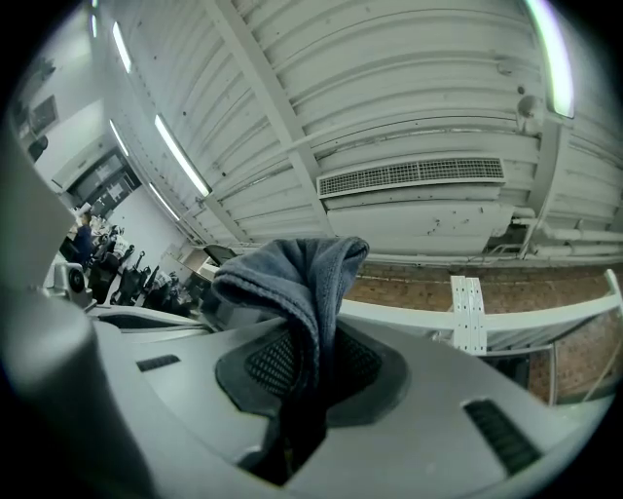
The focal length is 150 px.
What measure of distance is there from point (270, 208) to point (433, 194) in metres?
1.761

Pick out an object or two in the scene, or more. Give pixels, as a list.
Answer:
- cloth [291, 273]

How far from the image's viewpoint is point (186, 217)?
322.0cm

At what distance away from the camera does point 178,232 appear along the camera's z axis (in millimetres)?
4129

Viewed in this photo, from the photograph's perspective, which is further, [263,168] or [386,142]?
[263,168]

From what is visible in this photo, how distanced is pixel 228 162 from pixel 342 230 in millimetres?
1591

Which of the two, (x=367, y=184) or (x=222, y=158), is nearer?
(x=367, y=184)

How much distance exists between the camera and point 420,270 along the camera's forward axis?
1057mm

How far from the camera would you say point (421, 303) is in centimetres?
88.6

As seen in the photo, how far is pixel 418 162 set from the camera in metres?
0.692

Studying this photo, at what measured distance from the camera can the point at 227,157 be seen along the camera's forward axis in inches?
57.31

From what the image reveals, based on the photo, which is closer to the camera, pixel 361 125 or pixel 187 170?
pixel 361 125

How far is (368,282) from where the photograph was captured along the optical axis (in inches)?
47.13

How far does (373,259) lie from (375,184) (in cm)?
66.5

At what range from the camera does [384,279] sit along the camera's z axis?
1.147m

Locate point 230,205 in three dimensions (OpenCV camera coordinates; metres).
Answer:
(-1.409, -0.681, 2.200)

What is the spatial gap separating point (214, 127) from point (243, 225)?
5.408 feet

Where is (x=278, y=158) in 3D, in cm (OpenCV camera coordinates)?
(-34.8, -83.9, 126.7)
